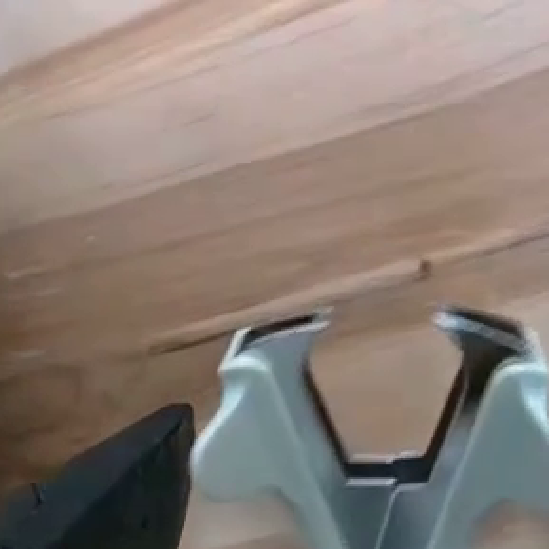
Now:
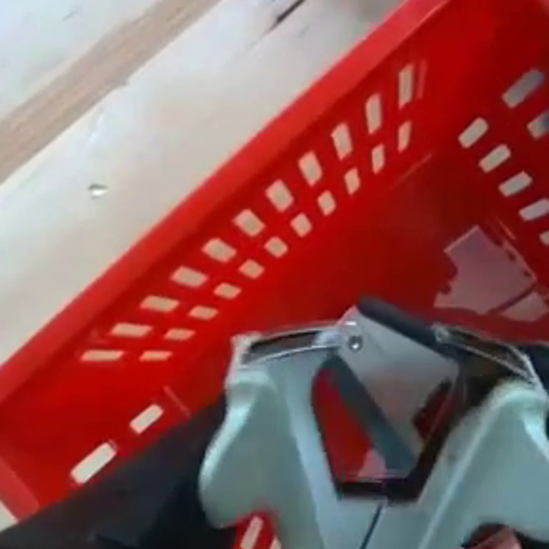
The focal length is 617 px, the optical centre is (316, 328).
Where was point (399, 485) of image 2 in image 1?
on the gripper
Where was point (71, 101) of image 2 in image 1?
out of view
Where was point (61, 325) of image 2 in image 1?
out of view
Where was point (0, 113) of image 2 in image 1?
out of view
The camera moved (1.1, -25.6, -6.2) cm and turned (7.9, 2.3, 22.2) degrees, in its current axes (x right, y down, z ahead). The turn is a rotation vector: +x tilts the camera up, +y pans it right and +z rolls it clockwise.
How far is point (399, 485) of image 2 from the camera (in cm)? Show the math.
Match in image 1: it moves with the camera, so can't triangulate
Depth by eye ~ 9.5 cm
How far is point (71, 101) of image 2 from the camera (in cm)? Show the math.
Match in image 1: out of view, so can't triangulate
Depth by eye ~ 15.0 cm
